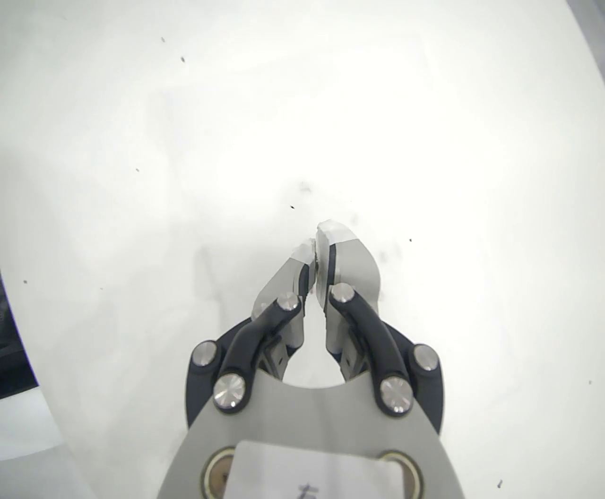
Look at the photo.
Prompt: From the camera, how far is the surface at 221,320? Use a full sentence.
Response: The distance between the lens and the surface at 221,320 is 14.7 centimeters.

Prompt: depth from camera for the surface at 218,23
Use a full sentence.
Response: Looking through the camera, the surface at 218,23 is about 15.4 centimeters away.

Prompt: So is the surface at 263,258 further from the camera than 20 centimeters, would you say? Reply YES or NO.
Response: NO

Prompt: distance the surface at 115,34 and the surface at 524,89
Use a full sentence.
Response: The straight-line distance between the surface at 115,34 and the surface at 524,89 is 33.1 centimeters.

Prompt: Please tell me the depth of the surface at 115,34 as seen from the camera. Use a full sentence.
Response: From where the picture was taken, the surface at 115,34 is about 14.7 centimeters away.

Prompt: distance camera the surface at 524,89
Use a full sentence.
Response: Along the camera's viewing axis, the surface at 524,89 is 18.0 centimeters out.

